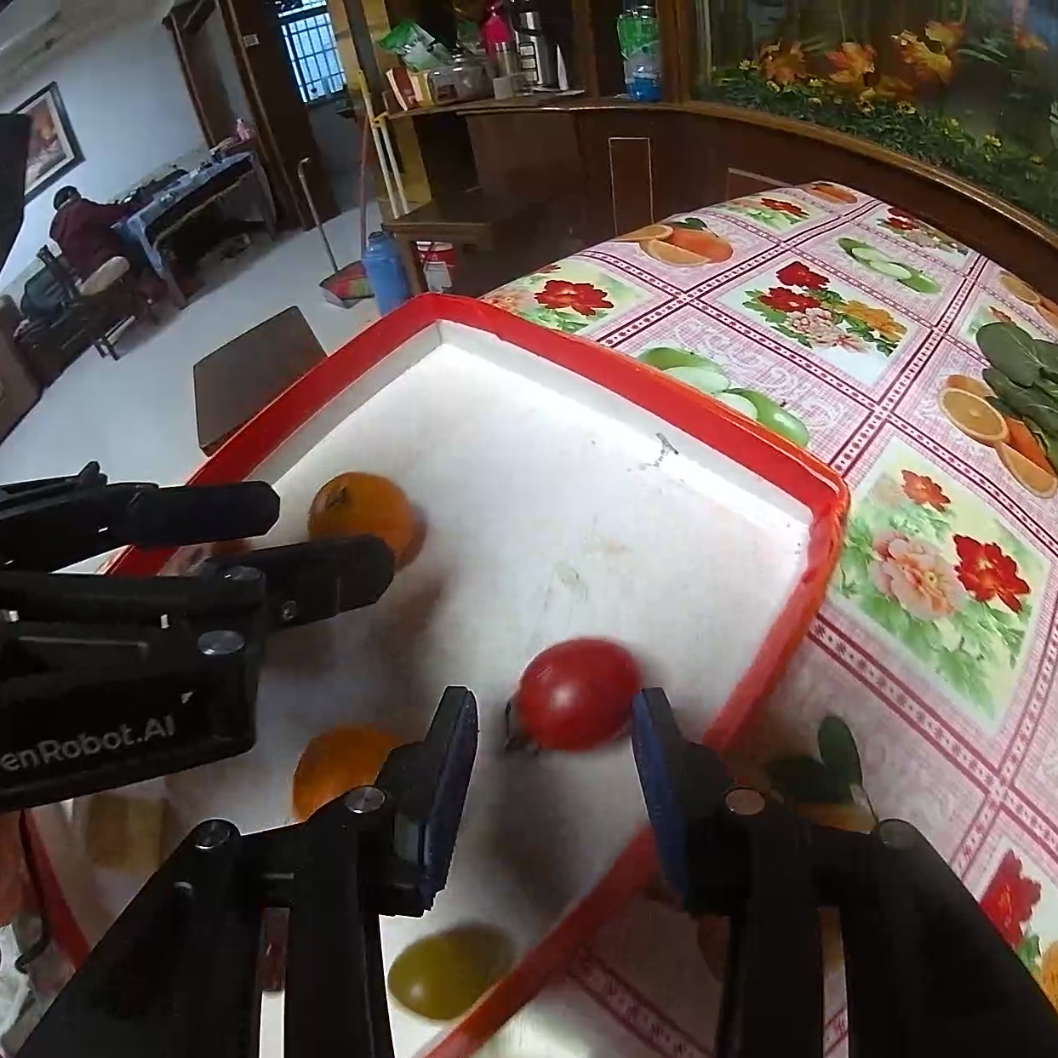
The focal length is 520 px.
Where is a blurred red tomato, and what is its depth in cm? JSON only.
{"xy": [573, 693], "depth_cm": 12.6}
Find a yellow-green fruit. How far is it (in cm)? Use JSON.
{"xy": [451, 971], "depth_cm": 9.7}
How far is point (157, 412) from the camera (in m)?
1.716
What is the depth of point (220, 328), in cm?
202.2
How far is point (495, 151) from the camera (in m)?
1.113
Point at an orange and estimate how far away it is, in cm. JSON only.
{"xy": [366, 514], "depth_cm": 15.5}
